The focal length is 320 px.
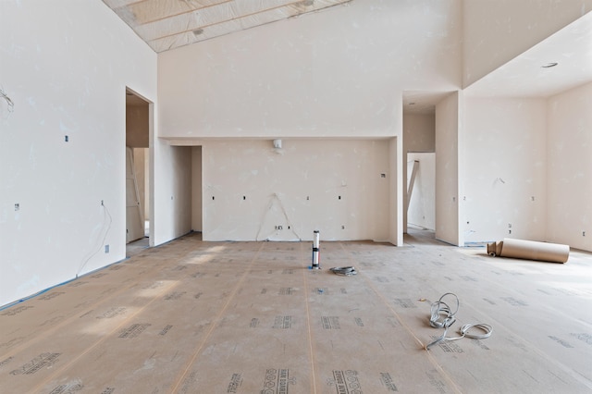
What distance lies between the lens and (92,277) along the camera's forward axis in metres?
4.65

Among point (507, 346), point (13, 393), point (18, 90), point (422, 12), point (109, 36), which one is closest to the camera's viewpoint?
point (13, 393)

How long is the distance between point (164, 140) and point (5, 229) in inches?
177

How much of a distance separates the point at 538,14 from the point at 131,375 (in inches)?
263

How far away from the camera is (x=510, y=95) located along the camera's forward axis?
745 cm

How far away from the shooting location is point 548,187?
757 cm

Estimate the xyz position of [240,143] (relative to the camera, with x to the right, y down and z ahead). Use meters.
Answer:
(-1.38, -1.32, 7.98)

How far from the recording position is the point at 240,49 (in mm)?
7309

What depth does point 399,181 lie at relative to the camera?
729cm

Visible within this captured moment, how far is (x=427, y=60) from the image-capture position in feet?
23.3

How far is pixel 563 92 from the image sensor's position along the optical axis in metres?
7.16

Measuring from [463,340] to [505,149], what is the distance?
257 inches

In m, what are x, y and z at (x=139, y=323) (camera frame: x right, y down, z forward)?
(-1.47, 1.19, 3.03)

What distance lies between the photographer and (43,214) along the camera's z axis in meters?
4.03

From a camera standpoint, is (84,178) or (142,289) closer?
(142,289)

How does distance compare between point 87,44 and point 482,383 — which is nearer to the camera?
point 482,383

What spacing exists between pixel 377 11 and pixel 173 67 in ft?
15.6

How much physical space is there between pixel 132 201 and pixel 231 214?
258cm

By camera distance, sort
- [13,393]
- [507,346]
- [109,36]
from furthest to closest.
1. [109,36]
2. [507,346]
3. [13,393]

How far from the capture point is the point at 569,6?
13.9 ft

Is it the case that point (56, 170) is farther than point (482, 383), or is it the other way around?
point (56, 170)

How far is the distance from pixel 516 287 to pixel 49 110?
6.43 meters

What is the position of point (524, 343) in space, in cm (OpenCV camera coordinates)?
(187, 120, 263)
